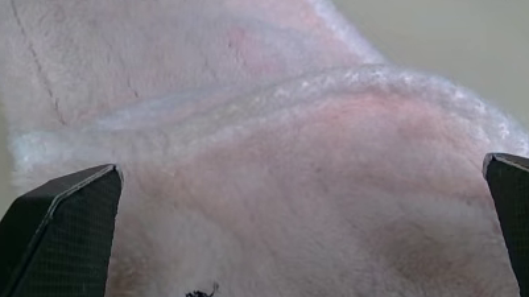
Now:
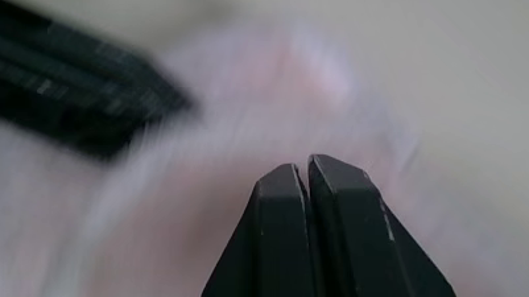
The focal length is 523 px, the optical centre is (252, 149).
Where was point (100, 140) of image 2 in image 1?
moved
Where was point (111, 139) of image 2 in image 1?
moved
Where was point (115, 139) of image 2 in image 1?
moved
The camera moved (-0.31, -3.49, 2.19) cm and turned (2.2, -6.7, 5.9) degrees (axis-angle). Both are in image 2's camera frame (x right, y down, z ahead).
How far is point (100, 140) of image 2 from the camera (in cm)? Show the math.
Match in image 1: it moved, so can't triangulate
Depth ≈ 11.9 cm
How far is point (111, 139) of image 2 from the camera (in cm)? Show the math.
Match in image 1: it moved, so can't triangulate
Depth ≈ 11.9 cm
